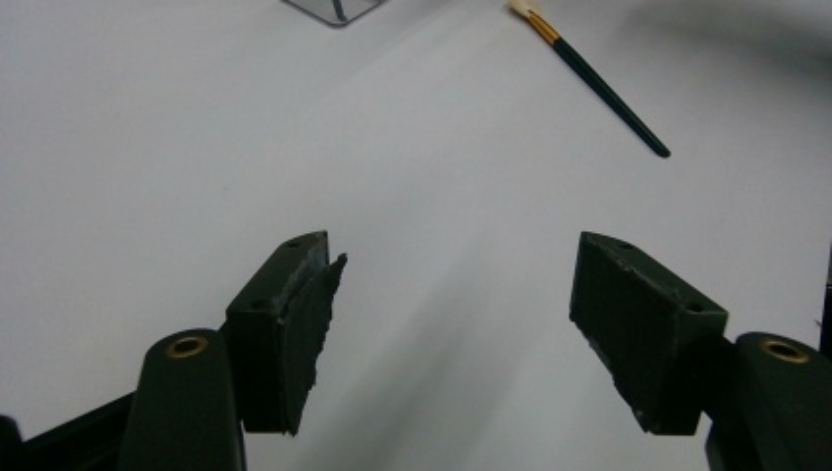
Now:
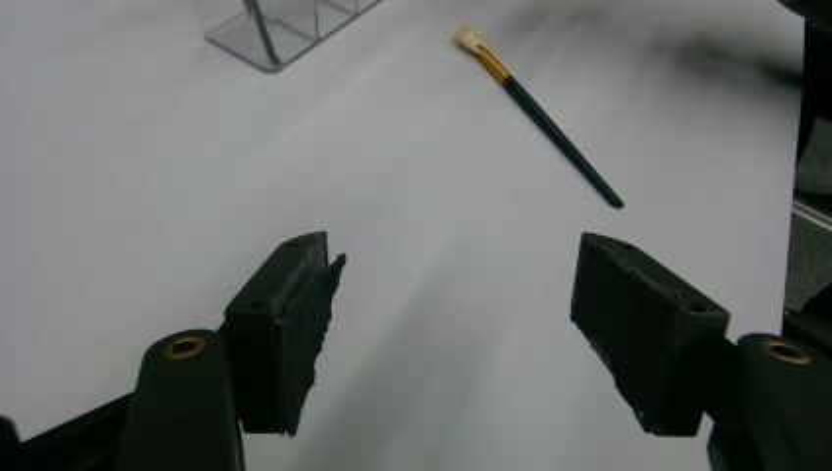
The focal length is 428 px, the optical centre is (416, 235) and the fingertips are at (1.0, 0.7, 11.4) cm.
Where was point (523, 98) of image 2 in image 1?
[572, 57]
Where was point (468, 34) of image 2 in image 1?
[520, 1]
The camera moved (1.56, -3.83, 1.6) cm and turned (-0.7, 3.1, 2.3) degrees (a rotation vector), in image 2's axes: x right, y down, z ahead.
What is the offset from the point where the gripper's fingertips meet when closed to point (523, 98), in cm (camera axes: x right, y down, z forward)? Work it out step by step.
Match in image 1: (572, 57)
Lens distortion: small
Without the rotation = (572, 57) rotated by (0.7, -3.1, -2.3) degrees = (540, 48)
Shift in y = 48 - 98 = -50 px
Pixels from centre = 48 - 235 = -187 px
Depth = (focal length * move down - pixels from centre * move ahead) / shift = (428 * (-3.83) - (-187) * 1.6) / (-50) = (-1639.24 - (-299.2)) / (-50) = -1340.04 / (-50) = 26.8 cm
Right of the camera = (x - centre x) * depth / focal length = (523 - 416) * 26.8 / 428 = 6.7 cm
Down from the camera = (y - centre y) * depth / focal length = (98 - 235) * 26.8 / 428 = -8.6 cm
From the fingertips = (right, down, depth) - fingertips = (6.7, -8.6, 26.8) - (1.0, 0.7, 11.4) = (5.7, -9.3, 15.4) cm
Between the fingers? no
